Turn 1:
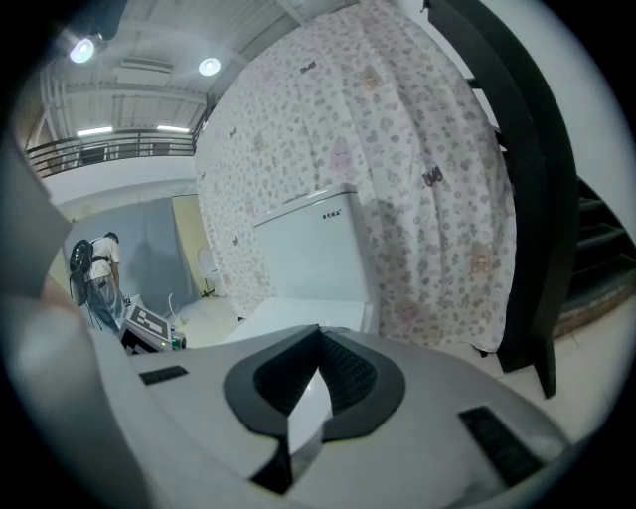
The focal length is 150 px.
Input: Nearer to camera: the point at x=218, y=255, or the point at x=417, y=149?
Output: The point at x=417, y=149, I think.
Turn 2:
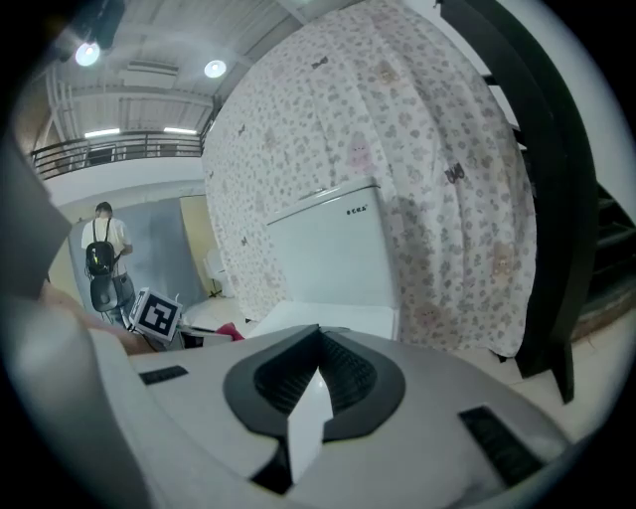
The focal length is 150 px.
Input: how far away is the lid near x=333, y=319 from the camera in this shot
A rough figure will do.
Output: 33 cm.
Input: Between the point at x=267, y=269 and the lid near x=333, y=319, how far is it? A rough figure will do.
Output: Roughly 72 cm.
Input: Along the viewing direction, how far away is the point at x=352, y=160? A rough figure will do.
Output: Its depth is about 50 cm.
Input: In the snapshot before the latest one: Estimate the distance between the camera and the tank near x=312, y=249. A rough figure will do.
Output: I'd say 41 cm.
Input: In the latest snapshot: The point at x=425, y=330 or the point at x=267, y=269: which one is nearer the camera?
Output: Pretty sure it's the point at x=425, y=330.
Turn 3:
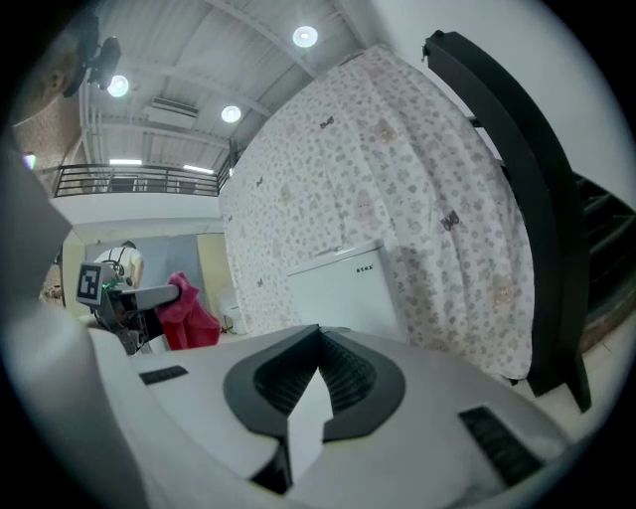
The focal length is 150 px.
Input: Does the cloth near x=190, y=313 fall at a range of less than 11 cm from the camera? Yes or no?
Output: no
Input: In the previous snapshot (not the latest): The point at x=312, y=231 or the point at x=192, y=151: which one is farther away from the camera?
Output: The point at x=192, y=151 is further away.
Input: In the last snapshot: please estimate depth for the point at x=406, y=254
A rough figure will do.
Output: About 52 cm.
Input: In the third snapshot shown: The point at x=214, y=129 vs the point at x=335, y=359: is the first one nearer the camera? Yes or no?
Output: no
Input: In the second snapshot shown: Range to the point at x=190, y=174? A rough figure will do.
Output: Its depth is about 258 cm.
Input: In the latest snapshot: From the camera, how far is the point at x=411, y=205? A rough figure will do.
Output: 50 cm, roughly.
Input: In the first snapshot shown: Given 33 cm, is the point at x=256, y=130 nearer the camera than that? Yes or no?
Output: no
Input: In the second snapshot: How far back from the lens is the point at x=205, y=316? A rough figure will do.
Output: 166 cm.
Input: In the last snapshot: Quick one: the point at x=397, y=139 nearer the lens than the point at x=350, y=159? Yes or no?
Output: yes
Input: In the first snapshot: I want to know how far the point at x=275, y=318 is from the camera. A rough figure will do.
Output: The depth is 40 cm.
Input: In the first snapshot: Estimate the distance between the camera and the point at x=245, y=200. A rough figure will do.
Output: Looks like 84 cm.
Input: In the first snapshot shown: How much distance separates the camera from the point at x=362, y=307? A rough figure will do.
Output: 33 cm or so.
